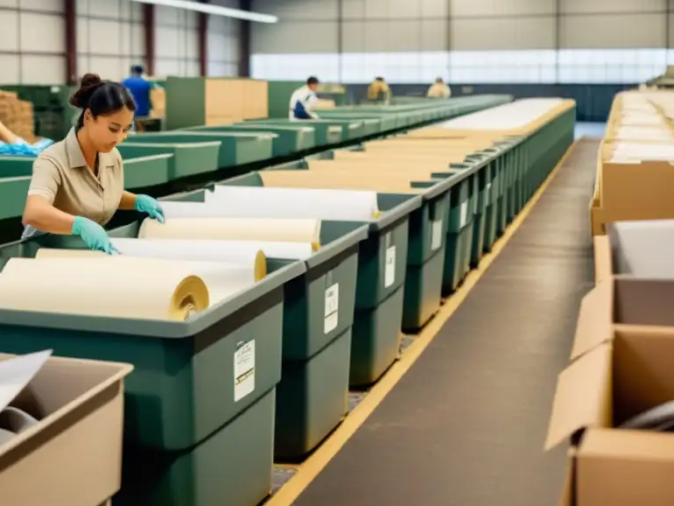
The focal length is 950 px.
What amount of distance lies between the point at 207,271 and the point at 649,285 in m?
1.19

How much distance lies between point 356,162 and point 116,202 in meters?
2.37

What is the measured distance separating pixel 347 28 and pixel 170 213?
82.7ft

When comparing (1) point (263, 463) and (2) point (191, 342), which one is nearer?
(2) point (191, 342)

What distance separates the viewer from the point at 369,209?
3858 millimetres

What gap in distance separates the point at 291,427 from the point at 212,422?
2.91 ft

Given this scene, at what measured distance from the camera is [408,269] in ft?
15.5

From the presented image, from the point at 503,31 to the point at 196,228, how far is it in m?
24.4

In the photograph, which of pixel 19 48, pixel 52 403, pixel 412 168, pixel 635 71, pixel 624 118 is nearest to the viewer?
pixel 52 403

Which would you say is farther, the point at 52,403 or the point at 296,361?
the point at 296,361

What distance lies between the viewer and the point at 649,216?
3388 millimetres

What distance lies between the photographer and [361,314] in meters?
3.86

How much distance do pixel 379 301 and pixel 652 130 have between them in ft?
8.32

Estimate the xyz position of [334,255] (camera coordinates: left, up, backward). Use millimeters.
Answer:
(7, -7, -3114)

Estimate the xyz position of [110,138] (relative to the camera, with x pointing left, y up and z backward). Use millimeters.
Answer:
(737, 372, -3078)

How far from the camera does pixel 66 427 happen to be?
65.3 inches

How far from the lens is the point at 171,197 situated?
3.94 metres

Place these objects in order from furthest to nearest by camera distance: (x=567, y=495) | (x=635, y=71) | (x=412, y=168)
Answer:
(x=635, y=71) → (x=412, y=168) → (x=567, y=495)

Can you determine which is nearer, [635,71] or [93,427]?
[93,427]

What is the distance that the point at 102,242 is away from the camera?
2.84 m

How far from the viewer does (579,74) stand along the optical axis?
2613 cm

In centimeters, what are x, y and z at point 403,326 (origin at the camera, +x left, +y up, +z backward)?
(-35, -38, -495)

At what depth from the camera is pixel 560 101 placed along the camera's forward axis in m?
19.2
